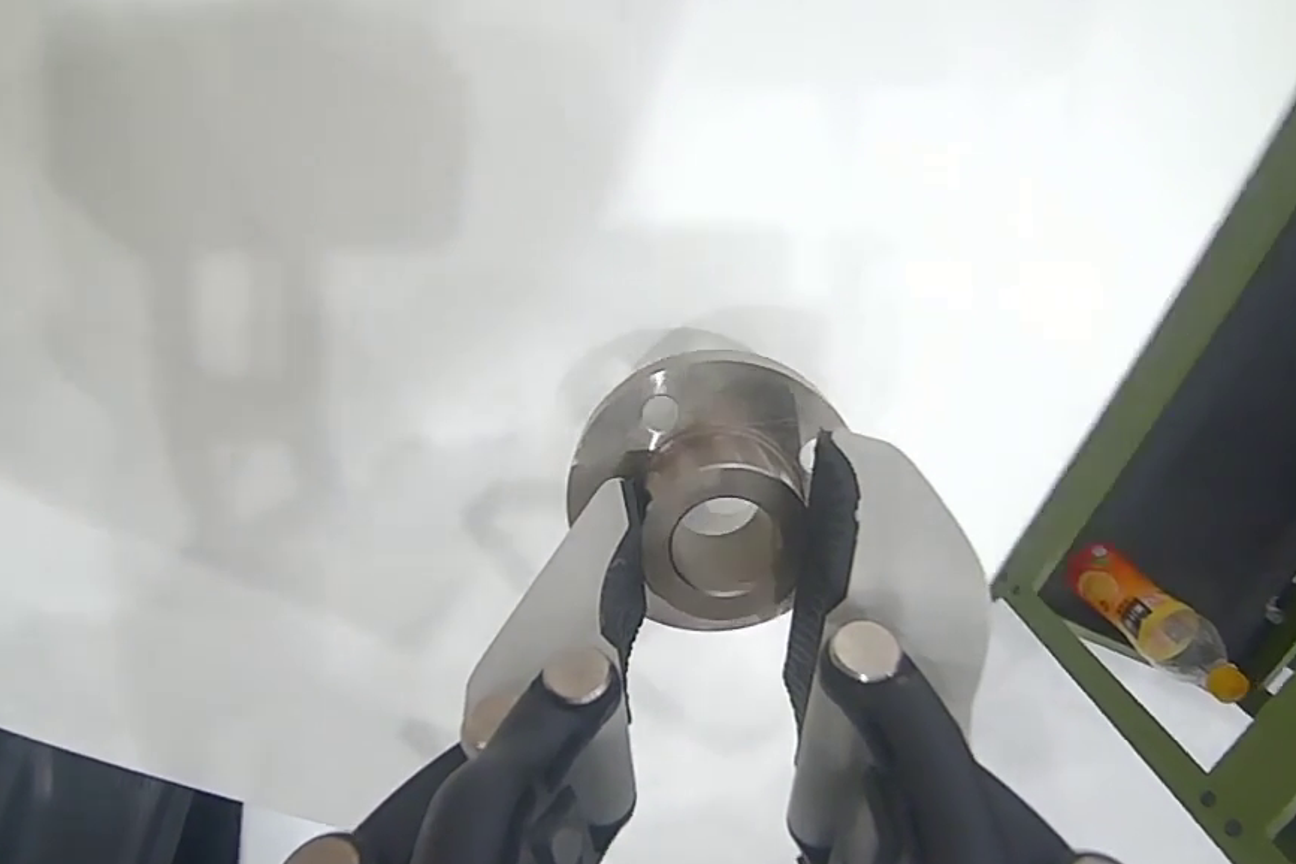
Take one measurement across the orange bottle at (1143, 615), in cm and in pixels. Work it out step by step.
Actual span ≈ 20.4 cm
Opposite edges: (1069, 557), (1244, 694)
Apparent span = sqrt((1244 - 1069)^2 + (694 - 557)^2) = 222 px
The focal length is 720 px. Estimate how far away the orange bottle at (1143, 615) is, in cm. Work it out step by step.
Distance = focal length * actual span / apparent span = 720 * 20.4 / 222 = 66.2 cm
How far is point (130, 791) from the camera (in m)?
0.564
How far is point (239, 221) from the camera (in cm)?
13.1
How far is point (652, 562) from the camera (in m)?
0.117
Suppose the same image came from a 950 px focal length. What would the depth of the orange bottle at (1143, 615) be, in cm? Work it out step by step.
Distance = focal length * actual span / apparent span = 950 * 20.4 / 222 = 87.3 cm
